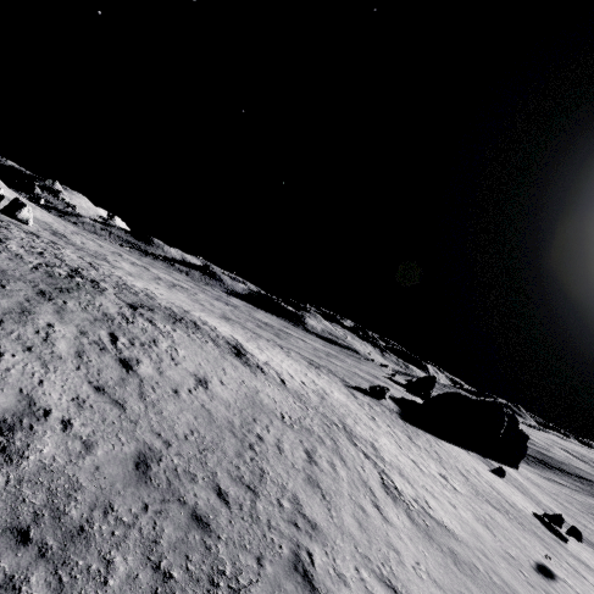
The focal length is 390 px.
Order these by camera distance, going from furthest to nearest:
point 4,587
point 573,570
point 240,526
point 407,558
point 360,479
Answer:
1. point 573,570
2. point 360,479
3. point 407,558
4. point 240,526
5. point 4,587

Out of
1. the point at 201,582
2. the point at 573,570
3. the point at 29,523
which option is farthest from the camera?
the point at 573,570

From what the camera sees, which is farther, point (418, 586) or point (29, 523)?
point (418, 586)

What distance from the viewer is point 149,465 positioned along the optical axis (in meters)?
9.16

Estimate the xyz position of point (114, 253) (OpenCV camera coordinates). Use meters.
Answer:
(-32.33, -7.88, 72.99)

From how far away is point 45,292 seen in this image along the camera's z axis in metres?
16.2

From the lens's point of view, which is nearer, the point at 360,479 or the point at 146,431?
the point at 146,431

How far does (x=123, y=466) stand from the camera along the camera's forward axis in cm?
871

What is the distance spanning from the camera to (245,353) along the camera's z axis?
25.7 meters

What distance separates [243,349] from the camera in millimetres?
26509

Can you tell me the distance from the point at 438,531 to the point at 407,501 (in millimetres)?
1523

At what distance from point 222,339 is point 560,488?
76.1 meters

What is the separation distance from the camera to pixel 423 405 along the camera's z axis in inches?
2304

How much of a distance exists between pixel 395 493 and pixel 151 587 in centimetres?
1246

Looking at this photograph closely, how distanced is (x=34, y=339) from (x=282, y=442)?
8.33m

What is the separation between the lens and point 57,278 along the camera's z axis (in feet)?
62.5

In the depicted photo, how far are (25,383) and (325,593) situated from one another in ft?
26.2

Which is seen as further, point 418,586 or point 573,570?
point 573,570

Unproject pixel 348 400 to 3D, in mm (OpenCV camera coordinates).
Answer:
(4143, 8091, 30456)

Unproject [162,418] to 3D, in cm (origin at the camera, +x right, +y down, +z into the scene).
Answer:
(-362, 336, 1127)

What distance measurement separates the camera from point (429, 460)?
88.6 ft

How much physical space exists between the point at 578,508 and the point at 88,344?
235ft

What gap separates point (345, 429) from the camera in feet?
69.5
